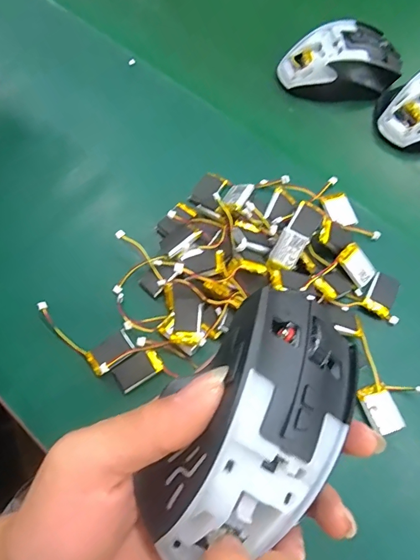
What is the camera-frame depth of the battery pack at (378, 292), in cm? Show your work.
Edges: (391, 277), (373, 314)
Real span across the view ≈ 3.1 cm
Span in the image = √((391 − 373)² + (314 − 277)²) = 41 px
Focal length ≈ 420 px
Distance = focal length × real span / span in the image = 420 × 3.1 / 41 = 31.8 cm
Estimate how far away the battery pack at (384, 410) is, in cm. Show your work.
Edges: (368, 386), (392, 433)
Real span across the view ≈ 3.6 cm
Span in the image = √((392 − 368)² + (433 − 386)²) = 53 px
Distance = focal length × real span / span in the image = 420 × 3.6 / 53 = 28.5 cm
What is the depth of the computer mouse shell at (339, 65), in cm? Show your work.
Edges: (277, 66), (401, 66)
Real span across the view ≈ 12.0 cm
Span in the image = 401 − 277 = 124 px
Distance = focal length × real span / span in the image = 420 × 12.0 / 124 = 40.6 cm
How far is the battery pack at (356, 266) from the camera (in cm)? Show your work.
Edges: (344, 248), (369, 282)
Real span across the view ≈ 3.2 cm
Span in the image = √((369 − 344)² + (282 − 248)²) = 42 px
Distance = focal length × real span / span in the image = 420 × 3.2 / 42 = 32.0 cm
